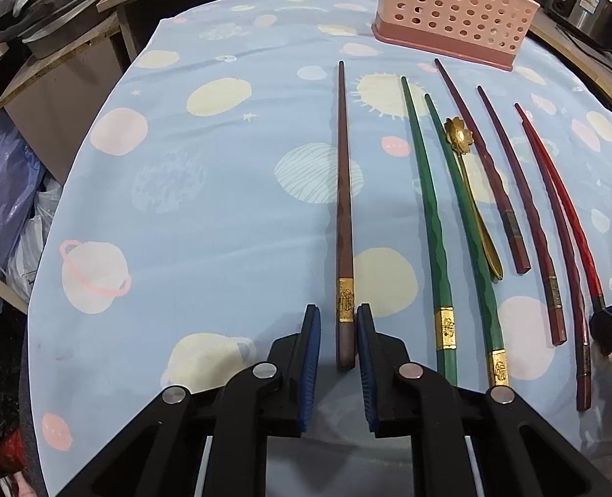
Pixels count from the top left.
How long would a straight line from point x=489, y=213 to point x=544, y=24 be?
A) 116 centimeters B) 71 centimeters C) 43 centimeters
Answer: B
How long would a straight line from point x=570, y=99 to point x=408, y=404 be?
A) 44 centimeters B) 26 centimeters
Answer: A
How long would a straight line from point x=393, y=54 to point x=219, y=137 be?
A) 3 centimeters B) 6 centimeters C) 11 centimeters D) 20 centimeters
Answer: D
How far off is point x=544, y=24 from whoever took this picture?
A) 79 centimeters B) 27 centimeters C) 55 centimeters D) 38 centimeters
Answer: D
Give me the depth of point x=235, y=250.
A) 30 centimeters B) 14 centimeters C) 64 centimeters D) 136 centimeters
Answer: B
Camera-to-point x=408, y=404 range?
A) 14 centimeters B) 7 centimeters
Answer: B
